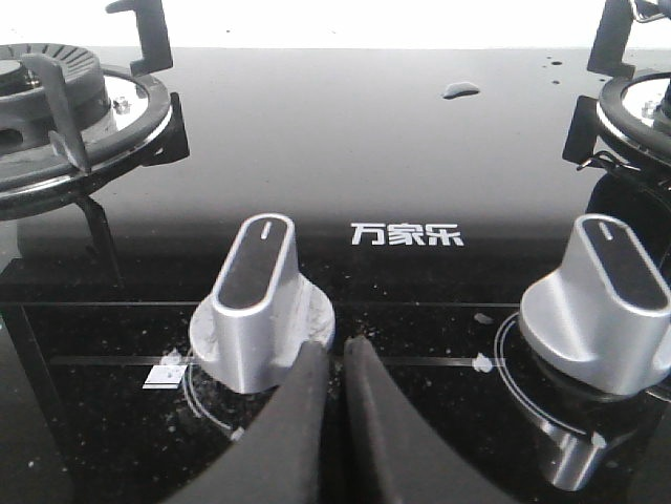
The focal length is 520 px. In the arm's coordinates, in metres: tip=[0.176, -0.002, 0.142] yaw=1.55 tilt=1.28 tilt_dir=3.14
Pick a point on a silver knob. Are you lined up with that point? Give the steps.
Silver knob: pixel (259, 305)
Spot straight below the gripper: (336, 458)
Offset right in the picture ~ -0.018 m
Offset up in the picture ~ 0.017 m
Picture right, in the arm's axes = (cos(yaw), sin(yaw)) = (cos(1.55), sin(1.55)) = (0.021, 1.000)
Picture up, in the arm's axes = (-sin(yaw), cos(yaw)) = (-1.000, 0.021)
Move = offset right * picture right + offset up * picture up = -0.018 * (0.021, 1.000) + 0.017 * (-1.000, 0.021) = (-0.017, -0.018) m
Goal = tip + move = (0.176, -0.002) + (-0.017, -0.018) = (0.159, -0.020) m
Distance to move = sqrt((-0.017)**2 + (-0.018)**2) = 0.025 m
Lined up (within 0.02 m)? 0.025 >= 0.02, so no
